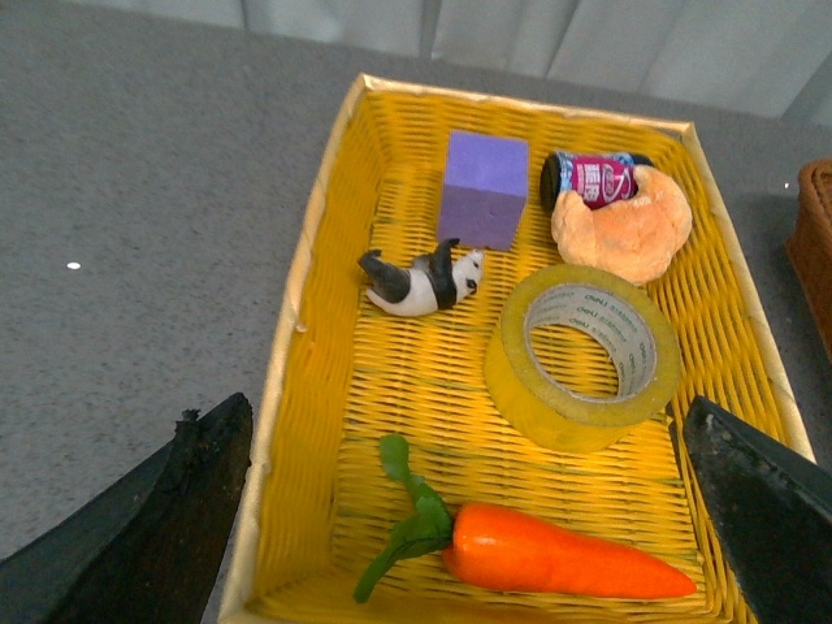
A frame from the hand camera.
Q: Suppose the tape gets bumped rightward in the photo. Does that move it toward the centre?
A: No
Q: With pixel x increasing to the right, is the image centre's x minus the tape's x-coordinate positive or negative?
A: Negative
